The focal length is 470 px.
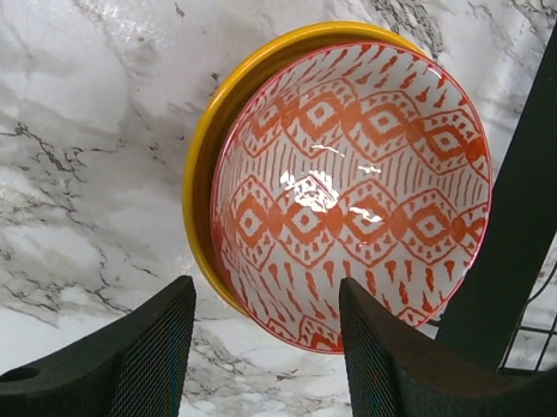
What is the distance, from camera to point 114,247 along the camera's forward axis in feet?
0.782

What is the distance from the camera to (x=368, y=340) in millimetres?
94

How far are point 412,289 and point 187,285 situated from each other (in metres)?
0.109

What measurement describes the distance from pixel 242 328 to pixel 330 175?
0.112m

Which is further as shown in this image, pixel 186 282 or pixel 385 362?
pixel 186 282

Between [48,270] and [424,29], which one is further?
[424,29]

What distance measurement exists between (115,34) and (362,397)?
0.191 m

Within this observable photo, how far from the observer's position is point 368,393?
89 mm

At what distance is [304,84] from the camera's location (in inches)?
7.14

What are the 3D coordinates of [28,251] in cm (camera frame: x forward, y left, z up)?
(22.5, 12.0, -2.0)

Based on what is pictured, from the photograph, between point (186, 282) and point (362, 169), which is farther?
point (362, 169)

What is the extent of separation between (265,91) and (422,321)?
0.112m

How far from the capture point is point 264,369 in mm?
287

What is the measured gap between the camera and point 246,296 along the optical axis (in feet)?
0.554

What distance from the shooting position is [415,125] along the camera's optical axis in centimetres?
20.3

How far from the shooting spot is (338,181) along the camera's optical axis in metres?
0.220

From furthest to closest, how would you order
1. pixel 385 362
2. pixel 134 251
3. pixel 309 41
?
pixel 134 251 → pixel 309 41 → pixel 385 362

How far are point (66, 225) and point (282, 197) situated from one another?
0.106 metres

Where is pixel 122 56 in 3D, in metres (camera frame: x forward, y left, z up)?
(0.219, 0.071, 0.069)

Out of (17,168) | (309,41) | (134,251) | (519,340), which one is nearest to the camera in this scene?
(309,41)

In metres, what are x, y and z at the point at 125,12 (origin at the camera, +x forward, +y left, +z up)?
(0.215, 0.069, 0.088)

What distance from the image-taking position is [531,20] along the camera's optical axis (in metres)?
0.289

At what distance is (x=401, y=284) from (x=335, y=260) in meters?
0.032
